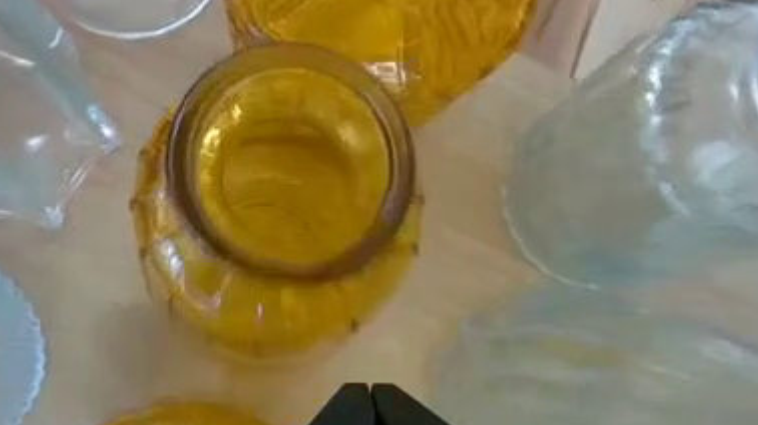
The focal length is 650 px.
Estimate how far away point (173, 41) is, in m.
0.20
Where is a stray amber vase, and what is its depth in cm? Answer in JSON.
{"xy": [408, 1], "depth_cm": 11.7}
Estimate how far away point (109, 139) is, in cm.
19.8
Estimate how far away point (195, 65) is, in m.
0.21
